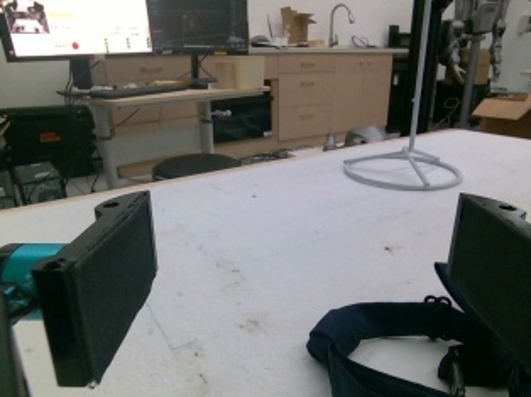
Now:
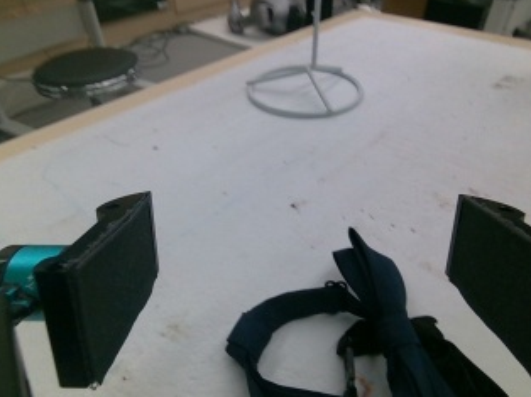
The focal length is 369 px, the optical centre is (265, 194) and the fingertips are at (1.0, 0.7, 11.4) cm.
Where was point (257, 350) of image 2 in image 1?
[344, 348]
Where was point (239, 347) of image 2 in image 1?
[323, 337]
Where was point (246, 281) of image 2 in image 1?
[333, 298]
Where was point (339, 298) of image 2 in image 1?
[441, 317]
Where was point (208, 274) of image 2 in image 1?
[294, 287]
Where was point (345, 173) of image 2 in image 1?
[444, 231]
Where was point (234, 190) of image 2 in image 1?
[326, 231]
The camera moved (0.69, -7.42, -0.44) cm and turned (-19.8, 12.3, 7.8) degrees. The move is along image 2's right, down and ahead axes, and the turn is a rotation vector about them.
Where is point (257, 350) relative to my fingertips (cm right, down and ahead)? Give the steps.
In image 1: (344, 348)
Lens distortion: small
With the camera's turn undone = (344, 348) rotated by (19.8, -12.3, -7.8) degrees = (270, 205)
Disparity in y = 205 - 350 = -145 px
Pixels from centre = 205 - 194 = 11 px
Depth = (focal length * move down - pixels from centre * move ahead) / disparity = (369 * (-7.42) - 11 * (-0.44)) / (-145) = (-2737.98 - (-4.84)) / (-145) = -2733.14 / (-145) = 18.8 cm
Right of the camera = (x - centre x) * depth / focal length = (257 - 265) * 18.8 / 369 = -0.4 cm
Down from the camera = (y - centre y) * depth / focal length = (350 - 194) * 18.8 / 369 = 7.9 cm
From the fingertips = (right, down, depth) - fingertips = (-0.4, 7.9, 18.8) - (1.0, 0.7, 11.4) = (-1.4, 7.2, 7.4) cm
Is that point where the fingertips would close? no
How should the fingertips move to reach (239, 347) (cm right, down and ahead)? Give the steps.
In image 1: (323, 337)
Lens distortion: small
With the camera's turn undone = (323, 337) rotated by (19.8, -12.3, -7.8) degrees = (251, 199)
Disparity in y = 199 - 347 = -148 px
Pixels from centre = 199 - 194 = 5 px
Depth = (focal length * move down - pixels from centre * move ahead) / disparity = (369 * (-7.42) - 5 * (-0.44)) / (-148) = (-2737.98 - (-2.2)) / (-148) = -2735.78 / (-148) = 18.5 cm
Right of the camera = (x - centre x) * depth / focal length = (239 - 265) * 18.5 / 369 = -1.3 cm
Down from the camera = (y - centre y) * depth / focal length = (347 - 194) * 18.5 / 369 = 7.7 cm
From the fingertips = (right, down, depth) - fingertips = (-1.3, 7.7, 18.5) - (1.0, 0.7, 11.4) = (-2.3, 7.0, 7.1) cm
Is that point where the fingertips would close? no
